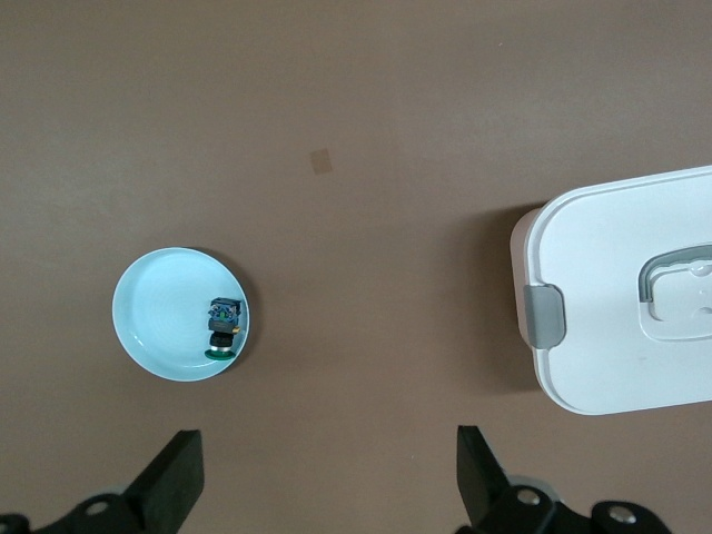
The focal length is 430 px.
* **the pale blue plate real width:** 18 cm
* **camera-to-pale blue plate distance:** 58 cm
